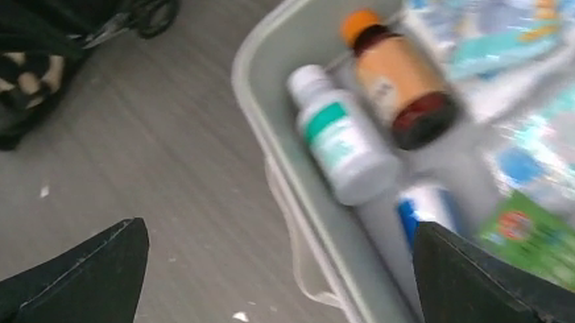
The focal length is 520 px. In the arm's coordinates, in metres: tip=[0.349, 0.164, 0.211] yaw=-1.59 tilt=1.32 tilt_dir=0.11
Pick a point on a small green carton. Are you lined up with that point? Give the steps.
Small green carton: pixel (532, 239)
Where the gripper would land, going straight down: (427, 317)
Gap right in the picture ≈ 0.065 m
Gap up in the picture ≈ 0.031 m
Picture right, in the arm's axes = (cos(yaw), sin(yaw)) = (cos(-1.59), sin(-1.59)) = (-0.019, -1.000)
Picture up, in the arm's axes = (-sin(yaw), cos(yaw)) = (1.000, -0.019)
Move = gap right * picture right + gap up * picture up = 0.065 * (-0.019, -1.000) + 0.031 * (1.000, -0.019) = (0.030, -0.066) m
Target = tip + move = (0.349, 0.164) + (0.030, -0.066) = (0.379, 0.098) m
Distance to move = sqrt(0.030^2 + (-0.066)^2) = 0.072 m
Lined up (within 0.02 m)? 0.072 >= 0.02, so no
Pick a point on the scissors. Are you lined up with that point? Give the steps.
Scissors: pixel (151, 15)
Where the gripper would land, going straight down: (427, 317)
Gap right in the picture ≈ -0.250 m
Gap up in the picture ≈ 0.318 m
Picture right, in the arm's axes = (cos(yaw), sin(yaw)) = (cos(-1.59), sin(-1.59)) = (-0.019, -1.000)
Picture up, in the arm's axes = (-sin(yaw), cos(yaw)) = (1.000, -0.019)
Move = gap right * picture right + gap up * picture up = -0.250 * (-0.019, -1.000) + 0.318 * (1.000, -0.019) = (0.323, 0.244) m
Target = tip + move = (0.349, 0.164) + (0.323, 0.244) = (0.672, 0.408) m
Distance to move = sqrt(0.323^2 + 0.244^2) = 0.405 m
Lined up (within 0.02 m)? 0.405 >= 0.02, so no
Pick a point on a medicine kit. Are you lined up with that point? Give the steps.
Medicine kit: pixel (513, 50)
Where the gripper would land, going straight down: (427, 317)
Gap right in the picture ≈ 0.075 m
Gap up in the picture ≈ 0.139 m
Picture right, in the arm's axes = (cos(yaw), sin(yaw)) = (cos(-1.59), sin(-1.59)) = (-0.019, -1.000)
Picture up, in the arm's axes = (-sin(yaw), cos(yaw)) = (1.000, -0.019)
Move = gap right * picture right + gap up * picture up = 0.075 * (-0.019, -1.000) + 0.139 * (1.000, -0.019) = (0.138, -0.078) m
Target = tip + move = (0.349, 0.164) + (0.138, -0.078) = (0.487, 0.086) m
Distance to move = sqrt(0.138^2 + (-0.078)^2) = 0.159 m
Lined up (within 0.02 m)? 0.159 >= 0.02, so no
